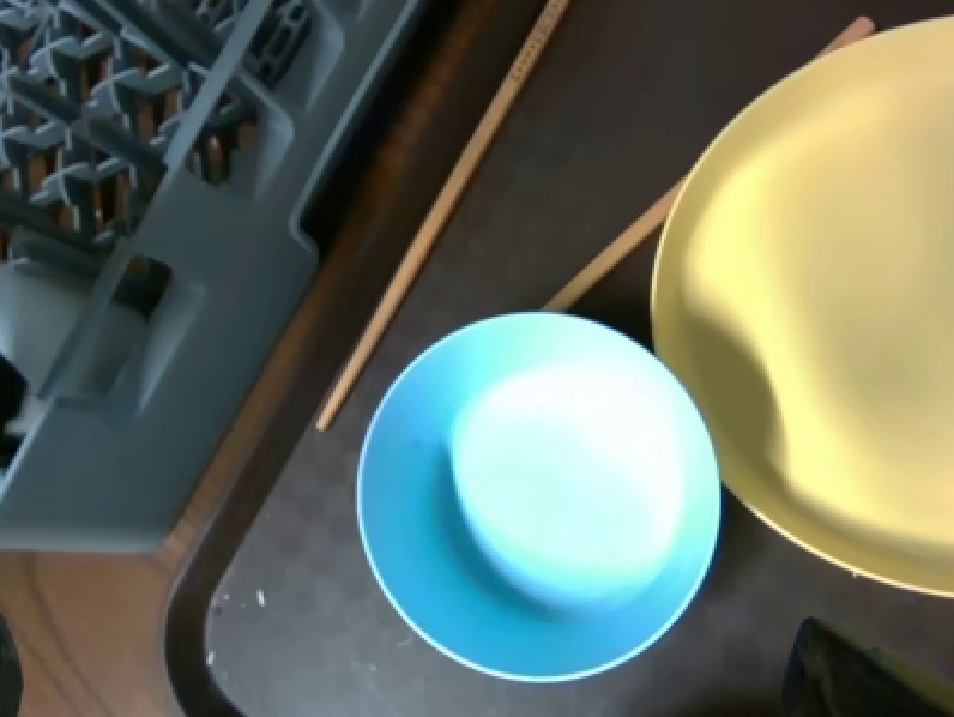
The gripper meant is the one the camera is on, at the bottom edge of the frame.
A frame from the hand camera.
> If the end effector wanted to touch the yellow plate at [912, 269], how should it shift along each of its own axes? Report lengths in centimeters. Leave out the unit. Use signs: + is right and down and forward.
17.4, -0.3, 18.4
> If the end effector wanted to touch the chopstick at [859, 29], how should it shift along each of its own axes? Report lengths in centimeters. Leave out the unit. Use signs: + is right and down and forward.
16.5, -7.7, 23.4
